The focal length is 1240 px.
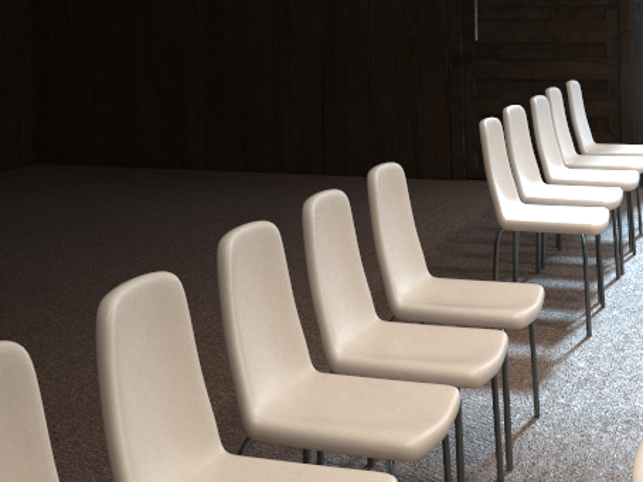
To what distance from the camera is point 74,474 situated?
4152 mm

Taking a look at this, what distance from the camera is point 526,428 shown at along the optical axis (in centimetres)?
451

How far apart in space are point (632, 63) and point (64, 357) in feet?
17.9

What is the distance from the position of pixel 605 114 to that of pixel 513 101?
701 millimetres

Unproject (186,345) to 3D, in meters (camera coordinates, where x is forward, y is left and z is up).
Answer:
(2.89, 0.30, -0.23)

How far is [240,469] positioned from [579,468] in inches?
64.1

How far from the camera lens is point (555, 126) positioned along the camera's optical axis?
735cm

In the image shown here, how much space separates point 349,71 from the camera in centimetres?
1007

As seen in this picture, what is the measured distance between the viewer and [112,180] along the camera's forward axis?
33.5ft

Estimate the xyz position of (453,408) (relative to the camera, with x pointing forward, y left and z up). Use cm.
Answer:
(328, -33, -40)

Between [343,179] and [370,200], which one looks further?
[343,179]

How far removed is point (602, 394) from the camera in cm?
485

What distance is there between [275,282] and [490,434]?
4.37ft

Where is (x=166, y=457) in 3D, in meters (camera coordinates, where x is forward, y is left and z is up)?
(2.80, 0.33, -0.45)

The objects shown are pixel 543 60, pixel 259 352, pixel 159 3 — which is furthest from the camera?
pixel 159 3

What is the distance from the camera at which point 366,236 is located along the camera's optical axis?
7819 millimetres

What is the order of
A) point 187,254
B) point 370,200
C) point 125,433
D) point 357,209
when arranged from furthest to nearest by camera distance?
point 357,209 → point 187,254 → point 370,200 → point 125,433

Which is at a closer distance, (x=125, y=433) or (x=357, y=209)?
(x=125, y=433)

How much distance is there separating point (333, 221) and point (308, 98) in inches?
253

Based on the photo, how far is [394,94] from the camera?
9.97 meters

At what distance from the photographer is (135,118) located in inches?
427

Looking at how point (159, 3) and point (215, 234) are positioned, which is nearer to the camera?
point (215, 234)

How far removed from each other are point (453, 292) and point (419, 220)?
3.87m
